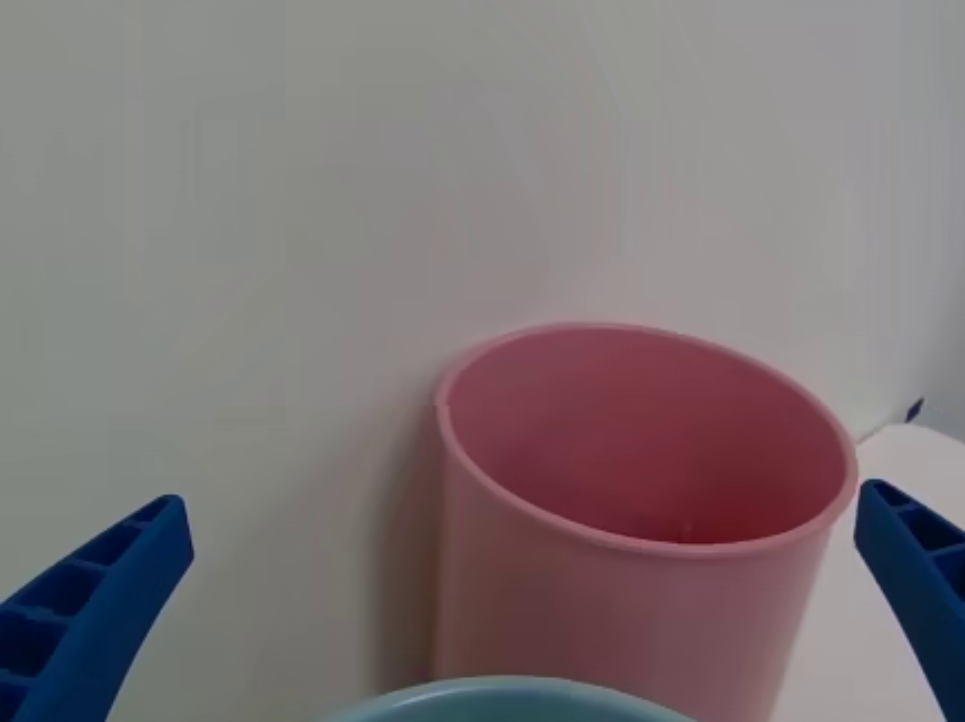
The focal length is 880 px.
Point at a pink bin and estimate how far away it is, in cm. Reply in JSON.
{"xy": [663, 518], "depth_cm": 45.1}
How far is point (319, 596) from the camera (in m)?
0.375
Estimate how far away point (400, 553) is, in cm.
40.2
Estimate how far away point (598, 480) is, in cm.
44.8
